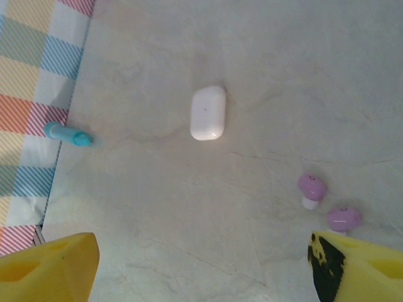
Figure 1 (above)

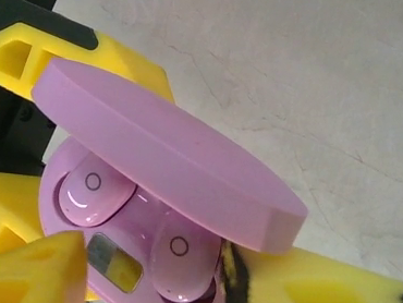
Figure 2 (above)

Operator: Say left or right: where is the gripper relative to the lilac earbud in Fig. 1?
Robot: left
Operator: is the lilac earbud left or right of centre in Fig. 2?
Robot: left
